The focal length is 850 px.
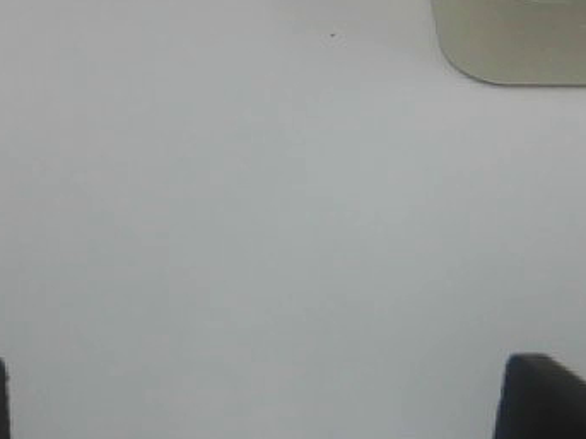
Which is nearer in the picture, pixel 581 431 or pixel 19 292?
pixel 581 431

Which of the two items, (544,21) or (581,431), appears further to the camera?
(544,21)

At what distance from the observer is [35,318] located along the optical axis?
0.349m

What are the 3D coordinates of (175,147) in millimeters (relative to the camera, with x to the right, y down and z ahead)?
(-56, -34, 399)

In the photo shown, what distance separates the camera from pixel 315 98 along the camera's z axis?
0.420 metres

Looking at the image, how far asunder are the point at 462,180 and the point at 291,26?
0.122m

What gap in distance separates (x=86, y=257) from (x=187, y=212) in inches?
1.91

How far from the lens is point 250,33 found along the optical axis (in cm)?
44.0

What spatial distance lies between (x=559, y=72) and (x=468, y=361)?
157 mm

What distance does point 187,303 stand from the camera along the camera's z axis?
358 millimetres

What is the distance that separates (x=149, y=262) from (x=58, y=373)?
0.060 metres

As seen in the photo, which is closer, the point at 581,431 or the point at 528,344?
the point at 581,431

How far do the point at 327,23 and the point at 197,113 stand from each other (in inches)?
3.55

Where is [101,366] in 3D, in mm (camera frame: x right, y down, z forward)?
(-77, 59, 340)

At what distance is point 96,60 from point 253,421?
0.656 ft

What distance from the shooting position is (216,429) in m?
0.331

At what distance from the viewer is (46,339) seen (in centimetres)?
34.5

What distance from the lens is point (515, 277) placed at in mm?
374

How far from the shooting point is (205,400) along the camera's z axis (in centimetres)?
33.7

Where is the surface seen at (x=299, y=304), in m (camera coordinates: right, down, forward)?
(0.003, 0.036, 0.361)

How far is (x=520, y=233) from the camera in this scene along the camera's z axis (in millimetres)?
386
